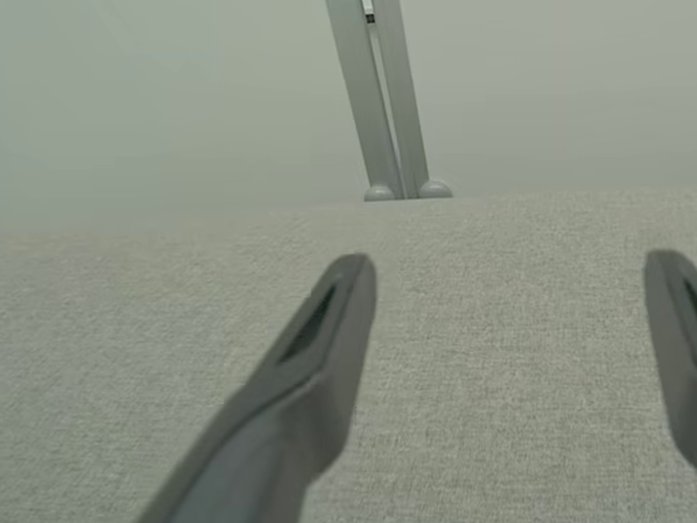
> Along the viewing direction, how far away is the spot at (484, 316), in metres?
0.333 metres
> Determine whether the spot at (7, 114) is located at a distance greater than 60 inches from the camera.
no
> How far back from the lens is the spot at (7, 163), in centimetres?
95.4 centimetres
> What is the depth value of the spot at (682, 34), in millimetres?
629 millimetres
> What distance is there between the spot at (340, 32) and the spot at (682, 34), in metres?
0.367 metres
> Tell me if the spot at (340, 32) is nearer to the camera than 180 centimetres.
yes
